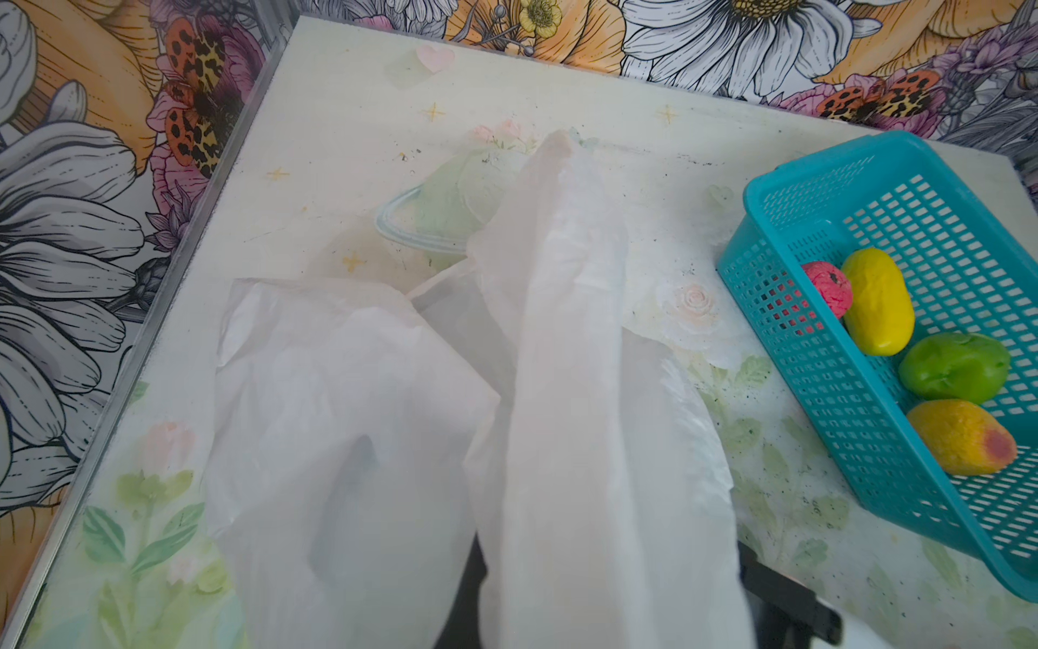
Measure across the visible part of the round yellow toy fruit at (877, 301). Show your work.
Real size ~ 11.3 cm
Endpoints: (876, 249), (880, 355)
Size in the image = sqrt((880 - 876)**2 + (355 - 249)**2) = 106 px
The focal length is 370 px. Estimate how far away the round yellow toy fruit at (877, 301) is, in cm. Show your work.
Depth = focal length * real size / size in the image = 370 * 11.3 / 106 = 39.4 cm
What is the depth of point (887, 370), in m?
0.414
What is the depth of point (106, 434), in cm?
34.4
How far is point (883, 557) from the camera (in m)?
0.345
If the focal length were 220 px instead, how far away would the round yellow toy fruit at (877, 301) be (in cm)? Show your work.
Depth = focal length * real size / size in the image = 220 * 11.3 / 106 = 23.5 cm
